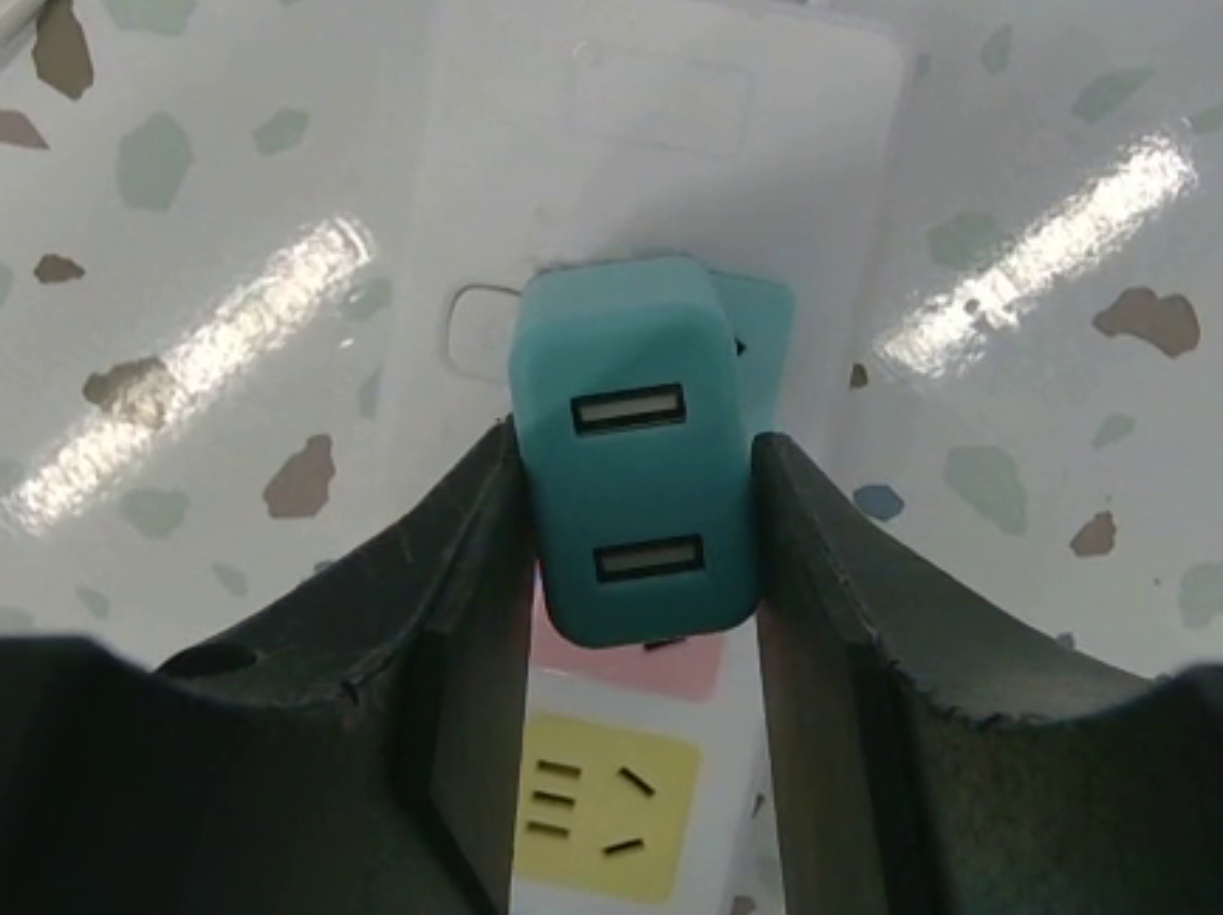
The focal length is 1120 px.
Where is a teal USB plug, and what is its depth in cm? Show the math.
Position in the image: (631, 453)
Edges: (518, 436), (750, 466)
Span in the image = √((750 - 518)² + (466 - 436)²) = 234 px
Actual span ≈ 2.8 cm
Distance from the camera = focal length · actual span / span in the image = 1120 · 2.8 / 234 = 13.4 cm
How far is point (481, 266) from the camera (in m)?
0.183
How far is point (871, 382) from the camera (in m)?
0.213
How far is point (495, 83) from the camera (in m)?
0.177
